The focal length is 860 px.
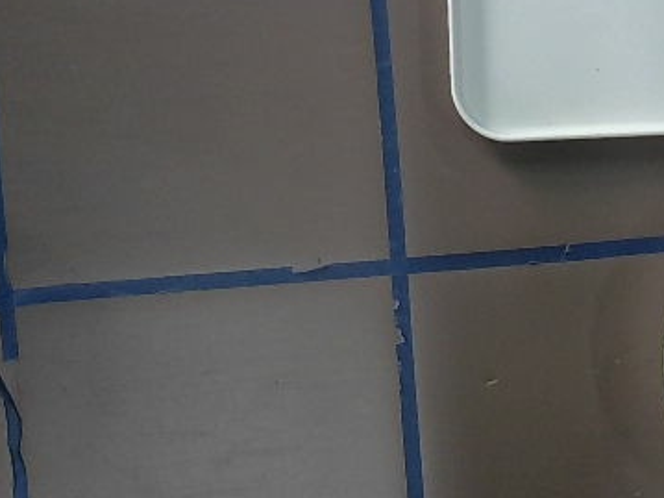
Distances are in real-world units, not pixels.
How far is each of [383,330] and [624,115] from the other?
0.19 meters

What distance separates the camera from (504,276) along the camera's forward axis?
509 mm

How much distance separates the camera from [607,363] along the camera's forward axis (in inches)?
19.80

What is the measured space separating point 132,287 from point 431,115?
20.9 centimetres

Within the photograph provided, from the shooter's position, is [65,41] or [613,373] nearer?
[613,373]

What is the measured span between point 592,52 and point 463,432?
23.9 centimetres

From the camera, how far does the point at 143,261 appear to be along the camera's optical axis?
529mm

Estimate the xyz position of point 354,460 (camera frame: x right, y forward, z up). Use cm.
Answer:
(1.3, 51.6, -12.8)

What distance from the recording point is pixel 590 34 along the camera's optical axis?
1.661ft

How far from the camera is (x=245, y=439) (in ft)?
1.71

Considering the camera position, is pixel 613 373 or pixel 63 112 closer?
pixel 613 373

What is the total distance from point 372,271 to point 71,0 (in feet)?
0.81

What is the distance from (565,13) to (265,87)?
18.4 cm

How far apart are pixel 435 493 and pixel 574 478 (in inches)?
3.30

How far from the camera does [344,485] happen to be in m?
0.52

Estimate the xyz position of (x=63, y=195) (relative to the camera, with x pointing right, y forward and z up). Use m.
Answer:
(-0.163, 0.534, 0.032)

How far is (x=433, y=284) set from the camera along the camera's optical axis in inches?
20.20

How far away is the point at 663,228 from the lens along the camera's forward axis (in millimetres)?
501

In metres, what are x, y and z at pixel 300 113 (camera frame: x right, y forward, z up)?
(-0.019, 0.522, 0.081)

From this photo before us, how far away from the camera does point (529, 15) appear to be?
510 mm
